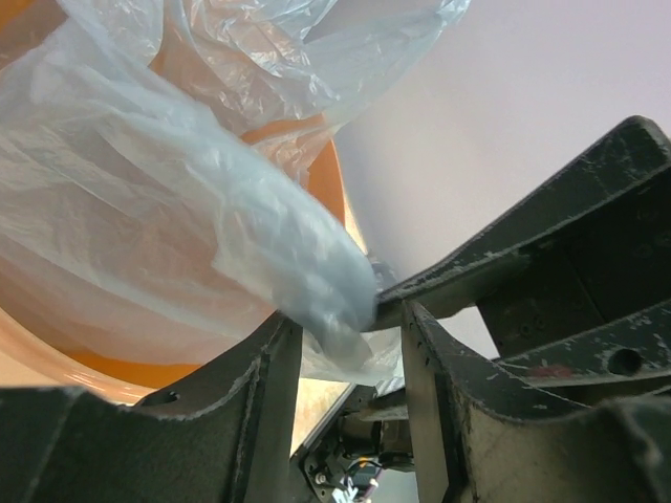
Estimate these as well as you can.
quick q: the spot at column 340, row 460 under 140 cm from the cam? yes
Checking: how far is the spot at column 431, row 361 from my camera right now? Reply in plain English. The z-distance from the camera to the spot at column 431, row 361 is 9.6 cm.
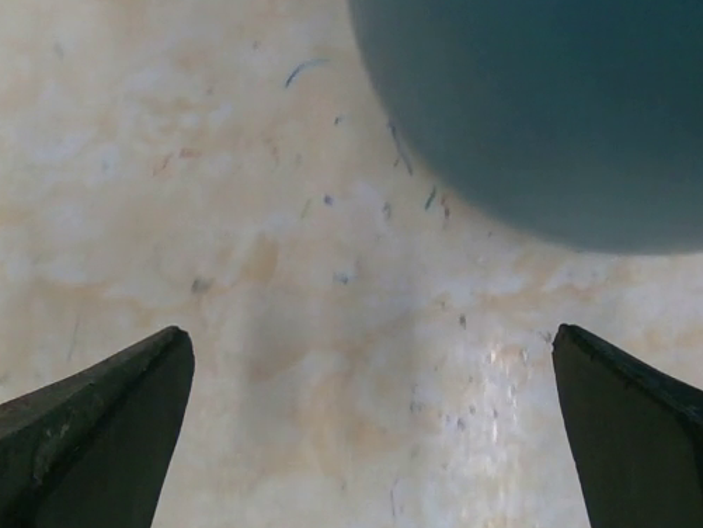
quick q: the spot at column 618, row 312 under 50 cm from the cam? yes
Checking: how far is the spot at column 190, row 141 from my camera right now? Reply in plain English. The z-distance from the camera to the spot at column 190, row 141 is 26.3 cm.
